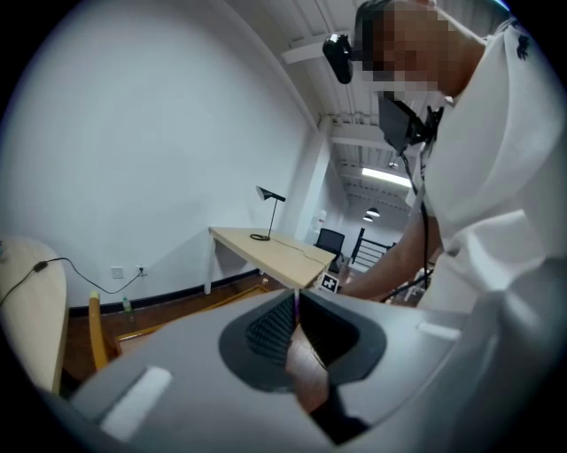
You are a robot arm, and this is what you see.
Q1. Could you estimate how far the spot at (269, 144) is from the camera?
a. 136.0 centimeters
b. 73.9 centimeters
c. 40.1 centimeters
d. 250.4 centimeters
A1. a

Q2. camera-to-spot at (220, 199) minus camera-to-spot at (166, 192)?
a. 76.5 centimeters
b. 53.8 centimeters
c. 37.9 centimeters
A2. c

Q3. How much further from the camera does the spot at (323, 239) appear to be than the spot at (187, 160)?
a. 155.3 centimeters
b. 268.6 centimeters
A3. a

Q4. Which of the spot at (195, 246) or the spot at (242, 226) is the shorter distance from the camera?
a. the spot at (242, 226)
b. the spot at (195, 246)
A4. b

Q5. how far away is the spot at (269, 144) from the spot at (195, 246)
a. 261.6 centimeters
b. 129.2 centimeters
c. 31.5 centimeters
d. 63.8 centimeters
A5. b

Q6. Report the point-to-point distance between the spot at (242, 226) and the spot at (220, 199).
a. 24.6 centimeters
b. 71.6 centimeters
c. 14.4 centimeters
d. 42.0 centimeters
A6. d

